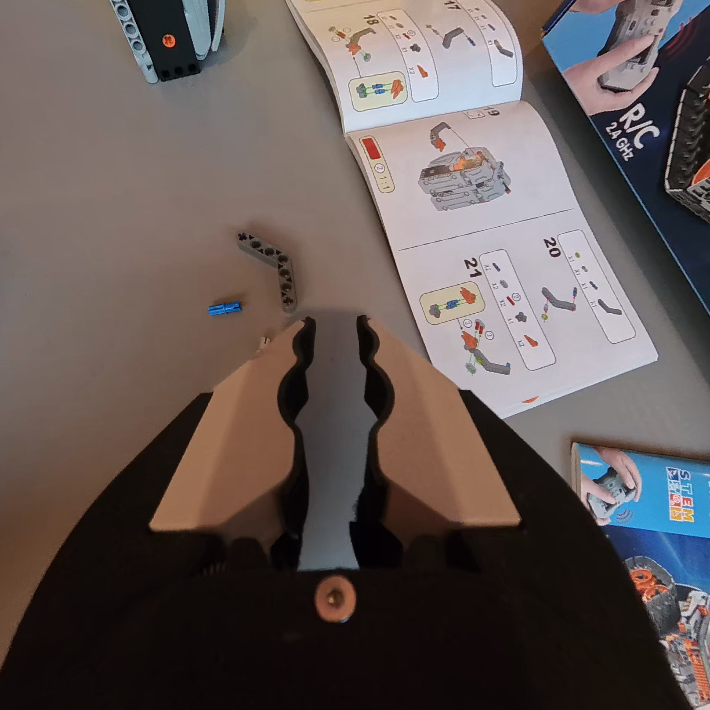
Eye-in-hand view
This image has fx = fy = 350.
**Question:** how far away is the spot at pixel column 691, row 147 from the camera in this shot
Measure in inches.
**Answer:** 7.2 in

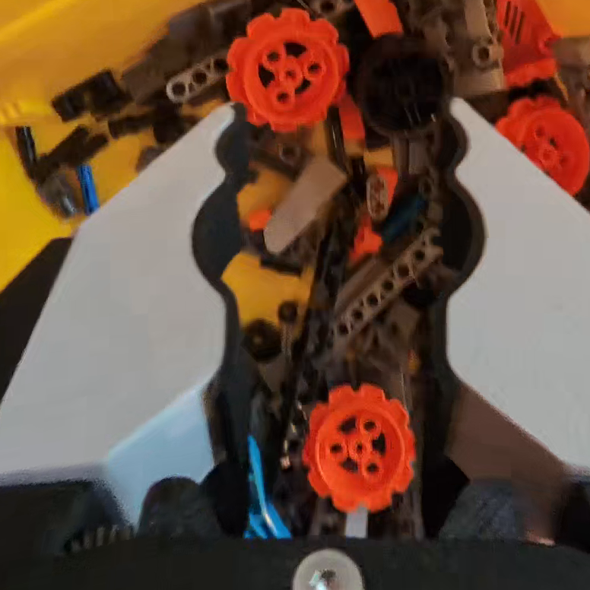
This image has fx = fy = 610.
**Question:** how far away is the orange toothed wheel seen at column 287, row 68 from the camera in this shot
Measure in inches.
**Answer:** 7.3 in

